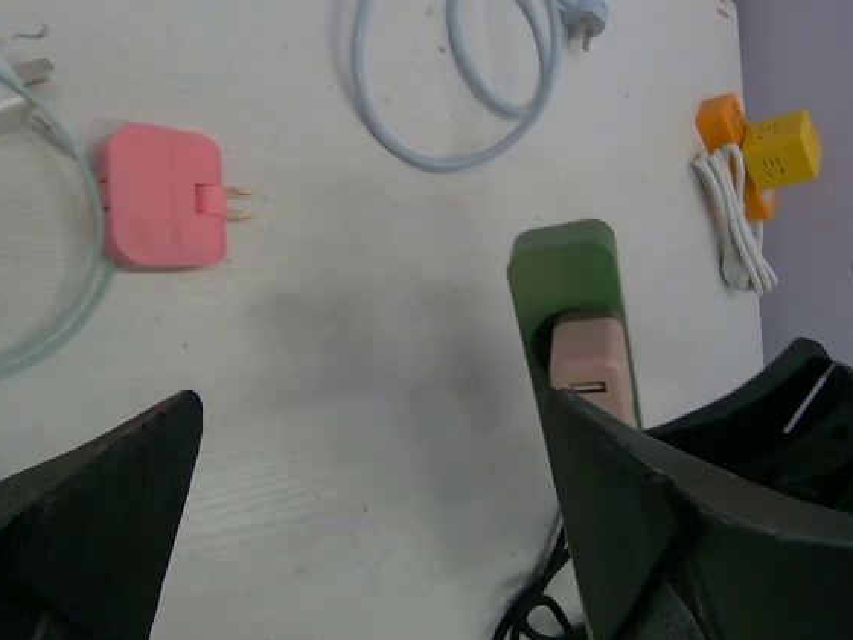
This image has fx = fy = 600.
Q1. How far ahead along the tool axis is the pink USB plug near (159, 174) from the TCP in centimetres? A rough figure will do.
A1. 14

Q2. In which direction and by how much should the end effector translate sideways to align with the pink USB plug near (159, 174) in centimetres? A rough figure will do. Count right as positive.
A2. -10

